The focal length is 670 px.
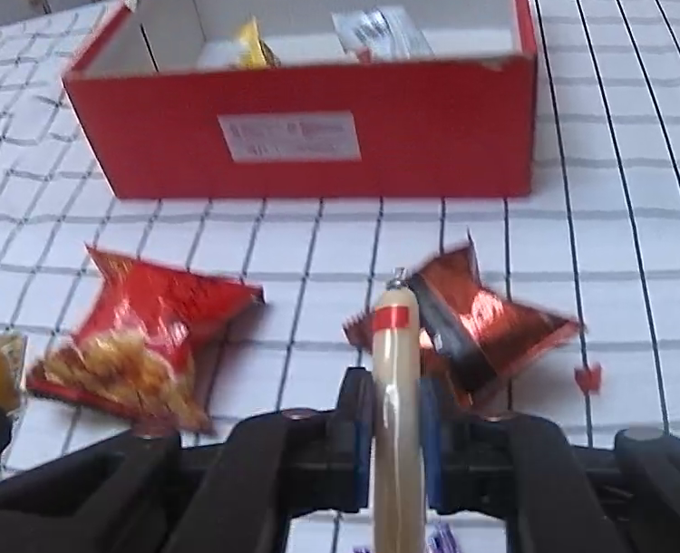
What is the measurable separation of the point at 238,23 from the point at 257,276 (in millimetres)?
276

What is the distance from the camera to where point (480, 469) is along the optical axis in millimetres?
94

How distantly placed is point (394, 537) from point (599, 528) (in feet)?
0.21

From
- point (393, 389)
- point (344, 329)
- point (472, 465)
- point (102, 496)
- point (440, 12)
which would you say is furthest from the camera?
point (440, 12)

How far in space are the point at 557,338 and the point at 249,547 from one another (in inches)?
9.21

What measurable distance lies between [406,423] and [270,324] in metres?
0.24

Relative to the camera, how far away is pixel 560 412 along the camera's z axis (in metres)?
0.31

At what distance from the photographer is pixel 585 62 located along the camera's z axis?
48.3cm

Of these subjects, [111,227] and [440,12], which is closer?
[111,227]

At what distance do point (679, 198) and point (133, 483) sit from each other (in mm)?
388

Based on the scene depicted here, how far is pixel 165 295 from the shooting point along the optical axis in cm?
32.6

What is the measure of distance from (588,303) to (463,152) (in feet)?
0.36

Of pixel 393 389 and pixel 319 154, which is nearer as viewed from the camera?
pixel 393 389

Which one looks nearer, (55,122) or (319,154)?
(319,154)

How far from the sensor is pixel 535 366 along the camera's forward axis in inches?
12.80

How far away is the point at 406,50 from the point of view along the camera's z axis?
0.45 m

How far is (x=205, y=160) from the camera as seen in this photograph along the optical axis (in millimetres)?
411

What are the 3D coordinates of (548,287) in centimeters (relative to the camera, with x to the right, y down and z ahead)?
(11.3, 0.7, 35.5)

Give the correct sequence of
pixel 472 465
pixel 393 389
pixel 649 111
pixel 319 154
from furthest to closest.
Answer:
pixel 649 111 > pixel 319 154 > pixel 393 389 > pixel 472 465

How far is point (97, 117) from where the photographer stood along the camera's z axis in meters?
0.39

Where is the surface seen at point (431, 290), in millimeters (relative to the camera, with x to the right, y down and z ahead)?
(40, 6, 299)

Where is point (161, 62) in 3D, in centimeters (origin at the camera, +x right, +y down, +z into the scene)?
(-14.1, -16.4, 49.5)

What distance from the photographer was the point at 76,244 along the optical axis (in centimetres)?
43.7
